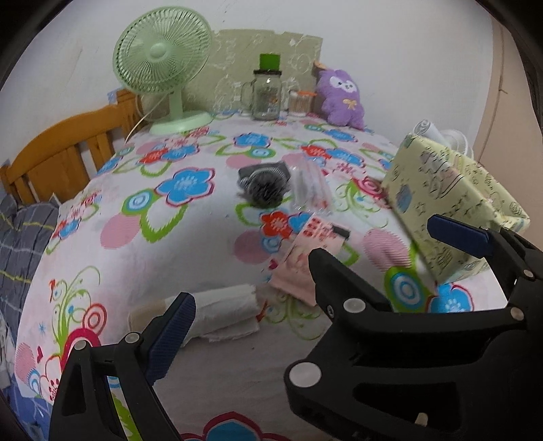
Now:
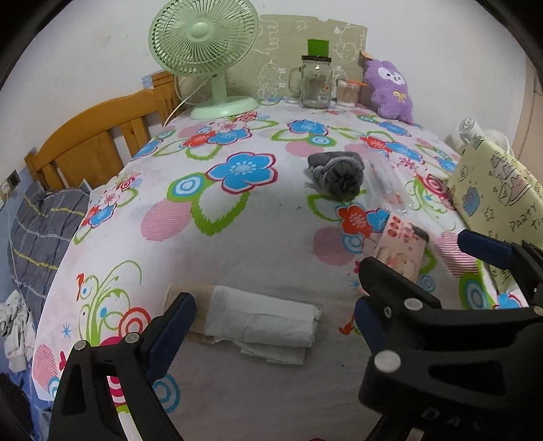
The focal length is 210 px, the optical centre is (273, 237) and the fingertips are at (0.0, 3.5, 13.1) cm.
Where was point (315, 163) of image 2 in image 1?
[243, 175]
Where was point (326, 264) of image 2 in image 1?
[244, 263]
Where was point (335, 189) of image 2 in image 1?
[257, 197]
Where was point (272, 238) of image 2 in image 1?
[201, 243]
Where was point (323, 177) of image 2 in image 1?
[248, 188]
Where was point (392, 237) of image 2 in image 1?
[307, 237]
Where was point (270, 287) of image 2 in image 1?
[196, 283]
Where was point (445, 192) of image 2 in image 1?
[381, 192]
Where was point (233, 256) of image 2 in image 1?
[169, 259]
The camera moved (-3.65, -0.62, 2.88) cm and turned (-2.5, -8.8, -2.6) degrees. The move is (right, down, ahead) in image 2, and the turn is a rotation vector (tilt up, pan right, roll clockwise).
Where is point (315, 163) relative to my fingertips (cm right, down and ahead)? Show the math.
In image 1: (243, 175)
Lens distortion: too large to triangulate
Depth: about 19.3 cm
Right of the camera: about 4.1 cm
Down from the camera: about -7.2 cm
Offset = (right, down, depth) - fingertips = (4.1, -7.2, 19.3) - (0.0, 3.5, 13.1) = (4.1, -10.7, 6.2) cm
Between the fingers? no
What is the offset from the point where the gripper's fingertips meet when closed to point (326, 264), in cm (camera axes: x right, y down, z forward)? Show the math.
In image 1: (244, 263)
Lens distortion: small
Corrected for the turn = (244, 263) rotated by (2.5, 8.8, 2.6) degrees = (276, 253)
Parallax in x = 276 - 326 = -50 px
Pixels from centre = 276 - 273 = 3 px
Depth = (focal length * move right - pixels from centre * move ahead) / parallax = (210 * (-3.65) - 3 * 2.88) / (-50) = (-766.5 - 8.64) / (-50) = -775.14 / (-50) = 15.5 cm
Right of the camera = (x - centre x) * depth / focal length = (326 - 273) * 15.5 / 210 = 3.9 cm
Down from the camera = (y - centre y) * depth / focal length = (264 - 237) * 15.5 / 210 = 2.0 cm
Offset = (right, down, depth) - fingertips = (3.9, 2.0, 15.5) - (0.0, 3.5, 13.1) = (3.9, -1.5, 2.4) cm
Between the fingers? no
